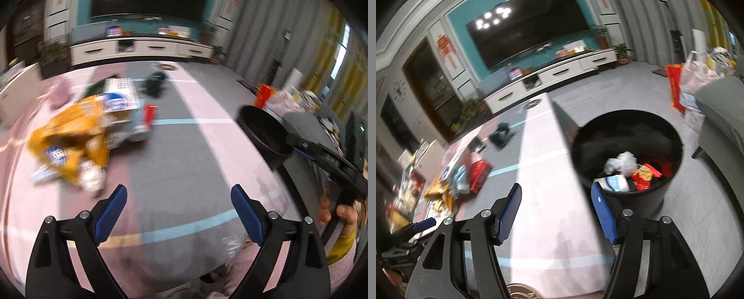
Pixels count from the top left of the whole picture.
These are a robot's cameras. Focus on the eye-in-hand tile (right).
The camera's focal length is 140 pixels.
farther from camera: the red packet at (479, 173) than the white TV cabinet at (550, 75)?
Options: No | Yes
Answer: No
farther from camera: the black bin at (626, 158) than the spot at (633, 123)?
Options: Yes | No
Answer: Yes
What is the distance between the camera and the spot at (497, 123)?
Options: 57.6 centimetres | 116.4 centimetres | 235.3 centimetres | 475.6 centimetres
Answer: 57.6 centimetres
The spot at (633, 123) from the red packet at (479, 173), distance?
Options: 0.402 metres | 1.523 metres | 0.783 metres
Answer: 0.402 metres
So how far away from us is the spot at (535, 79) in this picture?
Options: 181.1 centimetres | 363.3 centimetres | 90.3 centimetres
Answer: 181.1 centimetres
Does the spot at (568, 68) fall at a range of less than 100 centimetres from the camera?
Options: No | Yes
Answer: No
